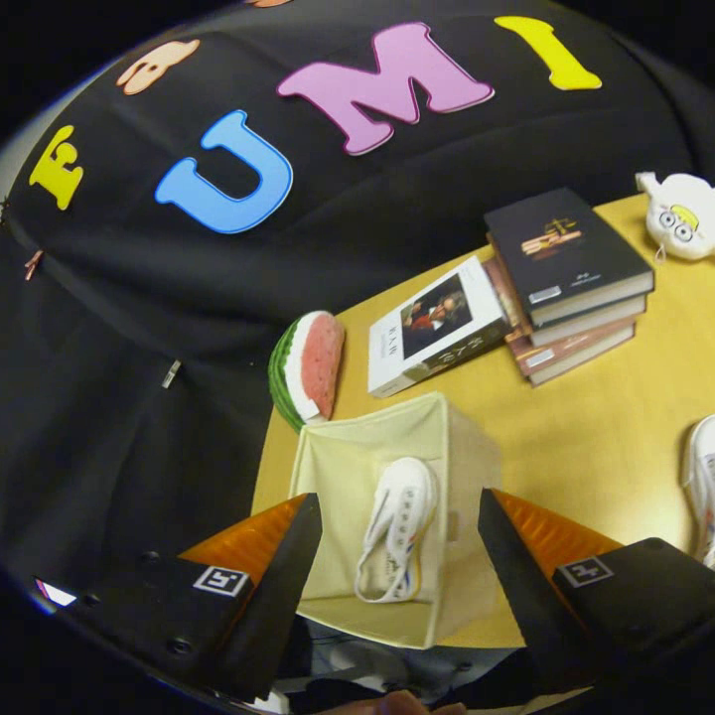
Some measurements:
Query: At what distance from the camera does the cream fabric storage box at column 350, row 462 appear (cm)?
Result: 39.7 centimeters
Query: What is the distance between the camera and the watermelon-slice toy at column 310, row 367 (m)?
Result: 0.570 meters
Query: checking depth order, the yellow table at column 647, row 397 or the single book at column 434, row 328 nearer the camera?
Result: the yellow table
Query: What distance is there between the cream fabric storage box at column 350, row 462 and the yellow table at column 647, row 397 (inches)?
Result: 15.1 inches
